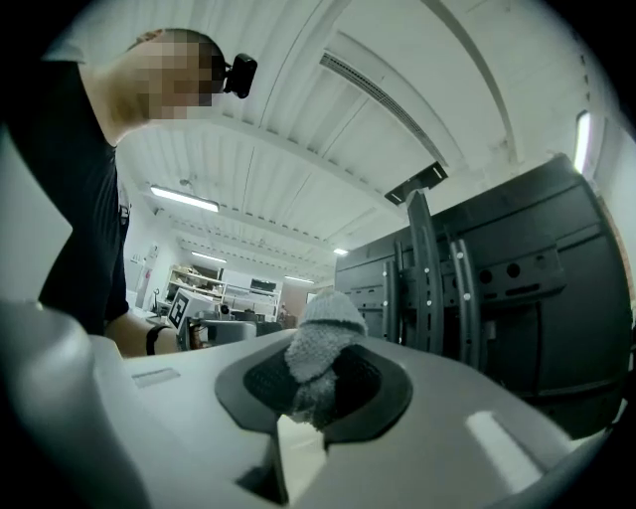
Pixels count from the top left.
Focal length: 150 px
Using depth, how far is point [270, 224] from point [363, 298] in cm?
278 cm
i need the depth for point [262, 239]
In cm, please.
373 cm
Point [363, 298] and point [210, 327]: which one is nearer to the camera?
point [210, 327]
I'm trying to figure out if point [438, 352] or point [309, 232] is closer to the camera. Which?
point [438, 352]
What's the depth to point [270, 224] in cm?
295 cm
What's the depth of point [198, 179] in this frame in cm?
188 cm
